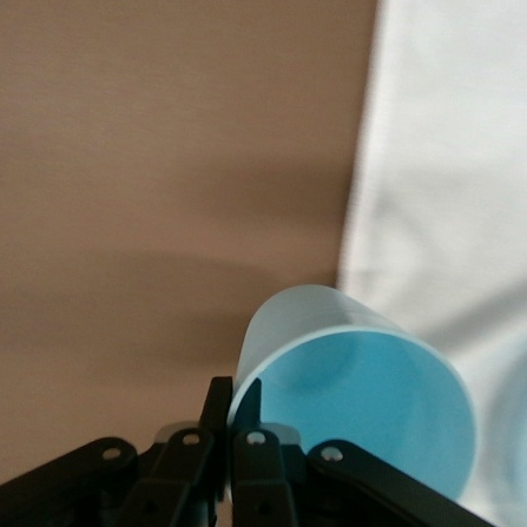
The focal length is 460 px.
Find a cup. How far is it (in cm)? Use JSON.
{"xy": [342, 373], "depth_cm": 21.3}
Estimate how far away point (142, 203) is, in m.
0.235
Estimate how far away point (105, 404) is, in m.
0.257
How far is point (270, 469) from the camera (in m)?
0.101
